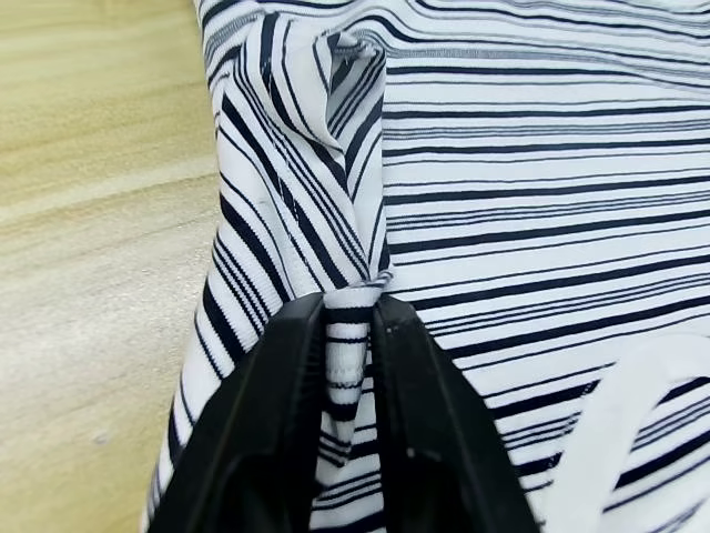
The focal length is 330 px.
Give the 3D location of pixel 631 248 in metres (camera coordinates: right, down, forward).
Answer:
(0.108, -0.015, 0.134)

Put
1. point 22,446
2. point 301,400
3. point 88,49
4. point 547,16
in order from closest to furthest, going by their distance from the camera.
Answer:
point 301,400 → point 22,446 → point 88,49 → point 547,16

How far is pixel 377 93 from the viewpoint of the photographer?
0.12 metres

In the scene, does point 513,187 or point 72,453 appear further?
point 513,187

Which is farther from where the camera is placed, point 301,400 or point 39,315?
point 39,315

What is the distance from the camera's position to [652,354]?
0.387ft

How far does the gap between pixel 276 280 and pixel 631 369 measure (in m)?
0.12

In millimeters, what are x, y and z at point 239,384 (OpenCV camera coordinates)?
(-22, 18, 62)

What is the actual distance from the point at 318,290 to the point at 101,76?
0.354ft

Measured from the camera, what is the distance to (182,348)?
9.5cm

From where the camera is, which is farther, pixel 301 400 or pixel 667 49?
pixel 667 49

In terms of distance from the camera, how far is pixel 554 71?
0.499 feet

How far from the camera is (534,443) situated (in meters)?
0.10

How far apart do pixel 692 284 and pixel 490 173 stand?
0.10m

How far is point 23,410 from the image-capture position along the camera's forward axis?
85 millimetres

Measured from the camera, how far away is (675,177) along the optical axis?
0.15 metres

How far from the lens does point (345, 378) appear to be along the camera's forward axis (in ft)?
0.28

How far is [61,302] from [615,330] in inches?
6.87

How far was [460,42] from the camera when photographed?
14.2 centimetres

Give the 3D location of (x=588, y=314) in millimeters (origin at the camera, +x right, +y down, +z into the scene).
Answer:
(79, 10, 116)

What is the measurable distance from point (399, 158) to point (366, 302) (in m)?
0.06

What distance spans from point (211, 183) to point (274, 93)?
0.111 ft

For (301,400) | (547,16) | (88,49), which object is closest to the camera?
(301,400)
